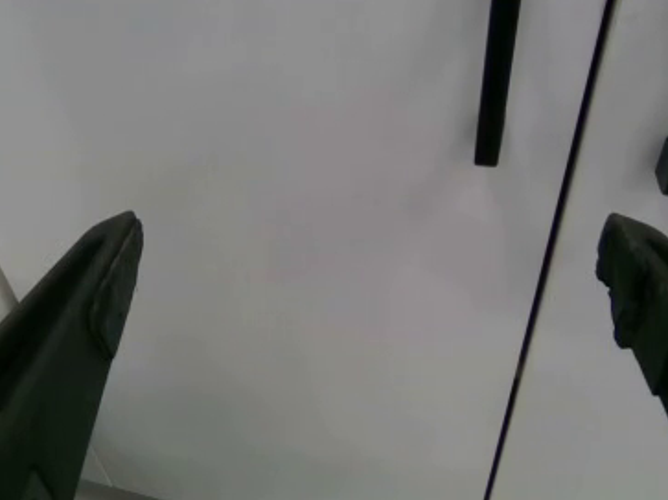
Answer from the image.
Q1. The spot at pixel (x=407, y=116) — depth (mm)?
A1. 299 mm

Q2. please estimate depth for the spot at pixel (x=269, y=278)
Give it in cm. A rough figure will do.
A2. 40 cm

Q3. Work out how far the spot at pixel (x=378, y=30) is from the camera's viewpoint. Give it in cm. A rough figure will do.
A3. 27 cm

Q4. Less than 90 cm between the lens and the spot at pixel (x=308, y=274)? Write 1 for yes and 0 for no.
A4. 1

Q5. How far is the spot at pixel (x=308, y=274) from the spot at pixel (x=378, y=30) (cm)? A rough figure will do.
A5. 17 cm

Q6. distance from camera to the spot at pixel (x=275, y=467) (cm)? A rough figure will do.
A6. 55 cm

